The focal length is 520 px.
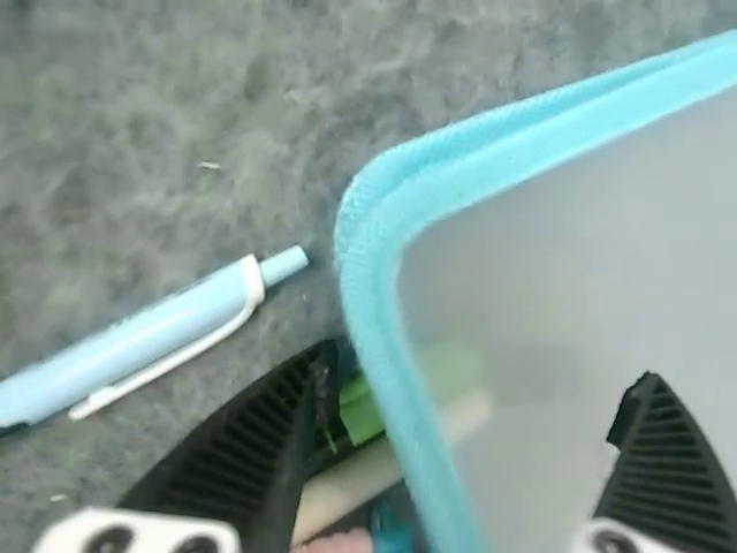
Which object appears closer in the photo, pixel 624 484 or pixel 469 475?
pixel 624 484

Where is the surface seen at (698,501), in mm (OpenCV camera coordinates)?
(55, 38, 85)

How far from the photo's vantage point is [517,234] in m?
0.164

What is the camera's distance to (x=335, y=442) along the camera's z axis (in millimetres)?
145

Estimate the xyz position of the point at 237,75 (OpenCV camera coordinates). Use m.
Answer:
(-0.030, -0.046, 0.124)

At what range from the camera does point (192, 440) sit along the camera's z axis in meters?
0.094

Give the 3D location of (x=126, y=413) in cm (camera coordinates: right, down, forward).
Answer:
(-5.8, 3.5, 12.9)

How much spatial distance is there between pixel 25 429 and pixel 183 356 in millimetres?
38

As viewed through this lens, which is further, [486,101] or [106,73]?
[486,101]

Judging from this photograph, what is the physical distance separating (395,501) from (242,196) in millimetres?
103

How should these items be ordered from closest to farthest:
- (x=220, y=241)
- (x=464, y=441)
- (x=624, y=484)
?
(x=624, y=484), (x=220, y=241), (x=464, y=441)

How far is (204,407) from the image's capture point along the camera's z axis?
0.136 m

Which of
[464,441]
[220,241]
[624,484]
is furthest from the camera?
[464,441]

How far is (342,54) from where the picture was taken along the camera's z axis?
133mm

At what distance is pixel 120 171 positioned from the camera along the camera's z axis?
119 mm

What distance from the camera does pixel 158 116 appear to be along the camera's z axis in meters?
0.120

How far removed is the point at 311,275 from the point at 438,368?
0.052m

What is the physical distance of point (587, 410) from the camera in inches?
7.50

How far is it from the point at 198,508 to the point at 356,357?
0.242 ft

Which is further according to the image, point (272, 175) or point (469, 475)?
point (469, 475)

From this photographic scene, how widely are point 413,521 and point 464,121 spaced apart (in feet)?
0.406

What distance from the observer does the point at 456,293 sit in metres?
0.160

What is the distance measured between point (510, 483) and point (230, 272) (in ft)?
0.410
